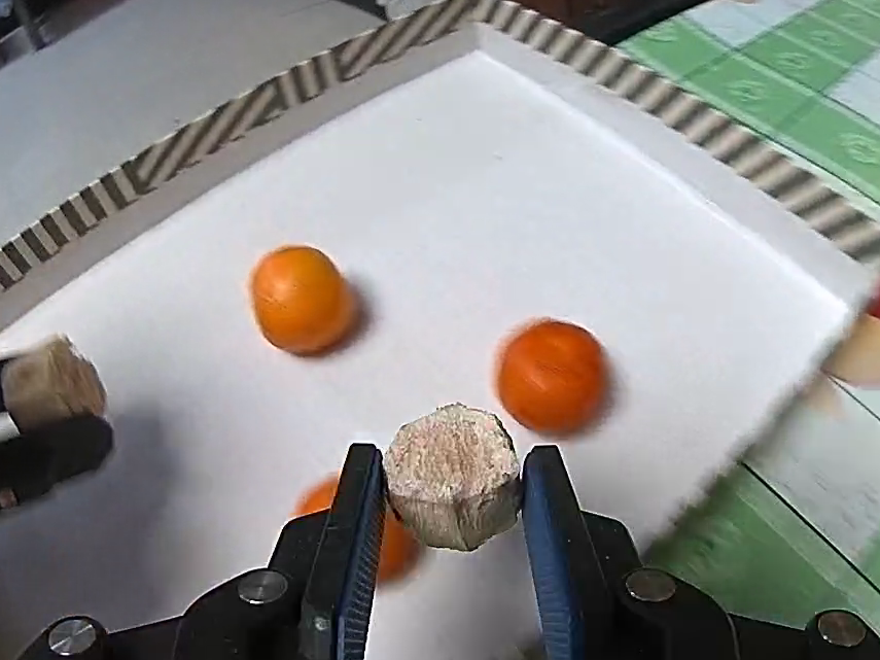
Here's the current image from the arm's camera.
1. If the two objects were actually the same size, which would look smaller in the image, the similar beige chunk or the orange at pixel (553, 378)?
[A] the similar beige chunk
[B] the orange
B
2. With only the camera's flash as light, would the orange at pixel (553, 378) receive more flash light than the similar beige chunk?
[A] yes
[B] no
B
